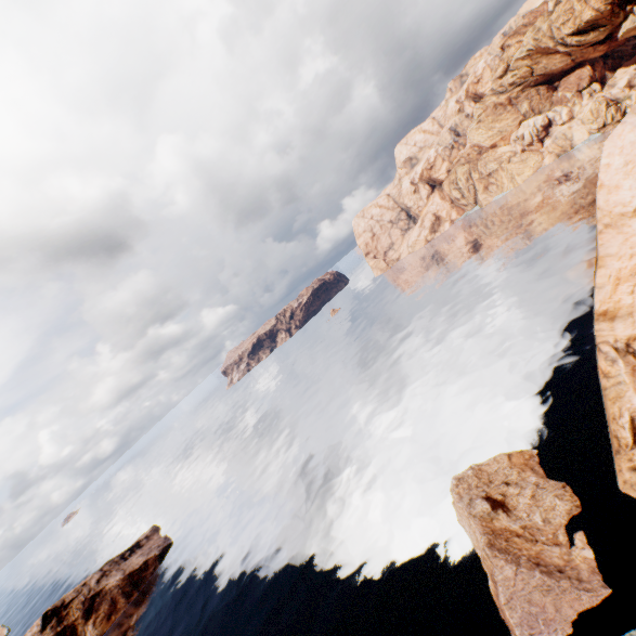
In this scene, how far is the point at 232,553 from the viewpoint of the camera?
175 ft

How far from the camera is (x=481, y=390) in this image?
1667 inches

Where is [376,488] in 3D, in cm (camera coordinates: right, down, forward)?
(711, 2048, 4163)

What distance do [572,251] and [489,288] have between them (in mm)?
13996

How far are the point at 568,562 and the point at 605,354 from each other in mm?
14559

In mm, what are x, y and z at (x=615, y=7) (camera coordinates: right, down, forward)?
(67903, -70748, 78136)

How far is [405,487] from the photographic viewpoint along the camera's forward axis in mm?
38290

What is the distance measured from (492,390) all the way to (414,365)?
19978 mm

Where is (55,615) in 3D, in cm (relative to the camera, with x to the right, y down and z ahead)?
(-4749, 5408, 6346)

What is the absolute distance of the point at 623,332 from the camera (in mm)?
25080

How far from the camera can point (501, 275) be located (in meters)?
65.0

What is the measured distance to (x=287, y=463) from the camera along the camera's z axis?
2573 inches

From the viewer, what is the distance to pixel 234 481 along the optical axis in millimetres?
77433

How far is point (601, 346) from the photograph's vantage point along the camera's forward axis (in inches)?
1034

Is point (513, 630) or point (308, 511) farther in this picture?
point (308, 511)

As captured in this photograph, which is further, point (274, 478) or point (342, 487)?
point (274, 478)

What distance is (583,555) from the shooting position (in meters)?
22.0

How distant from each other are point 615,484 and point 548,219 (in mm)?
62335

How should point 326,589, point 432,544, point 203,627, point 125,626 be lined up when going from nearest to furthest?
point 432,544, point 326,589, point 203,627, point 125,626

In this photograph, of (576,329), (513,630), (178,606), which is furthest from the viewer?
(178,606)

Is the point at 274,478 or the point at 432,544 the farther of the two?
the point at 274,478

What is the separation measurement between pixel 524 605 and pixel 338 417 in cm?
4497

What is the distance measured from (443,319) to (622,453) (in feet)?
149
